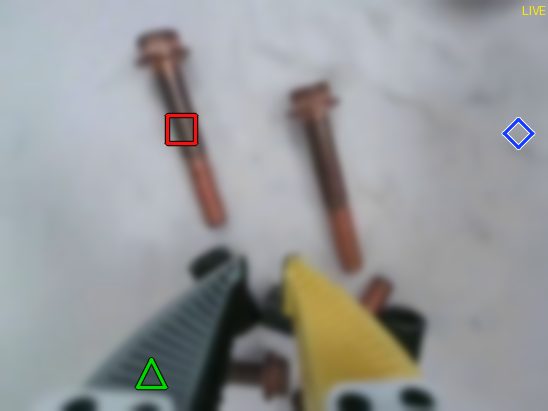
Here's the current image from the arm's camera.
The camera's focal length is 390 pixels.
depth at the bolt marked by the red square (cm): 15.5
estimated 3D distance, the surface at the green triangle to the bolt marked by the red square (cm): 9.8
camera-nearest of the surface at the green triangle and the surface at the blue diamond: surface at the green triangle
